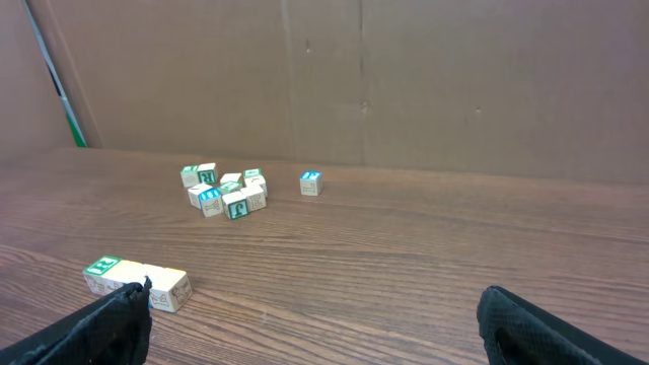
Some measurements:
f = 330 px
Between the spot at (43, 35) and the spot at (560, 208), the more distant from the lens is the spot at (43, 35).
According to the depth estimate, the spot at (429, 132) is 22.7 in from the camera.
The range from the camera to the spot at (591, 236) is 15.7 in.
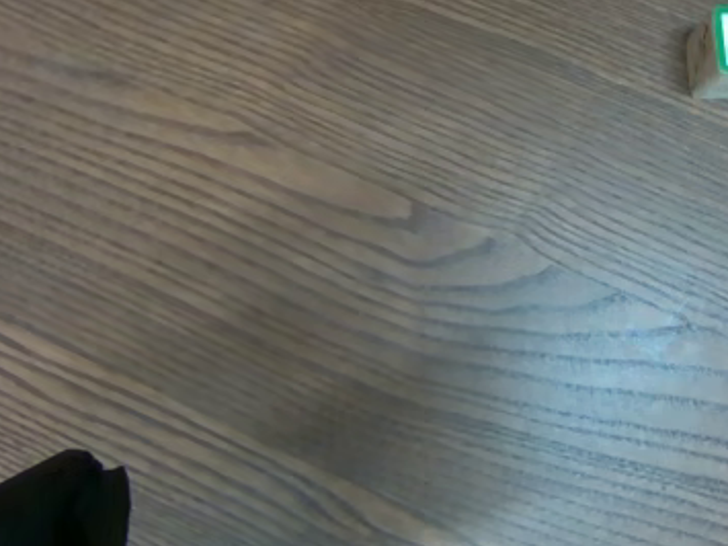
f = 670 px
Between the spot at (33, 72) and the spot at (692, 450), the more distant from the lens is the spot at (33, 72).
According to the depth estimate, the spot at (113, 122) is 12.5 in from the camera.
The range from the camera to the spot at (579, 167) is 11.5 in.
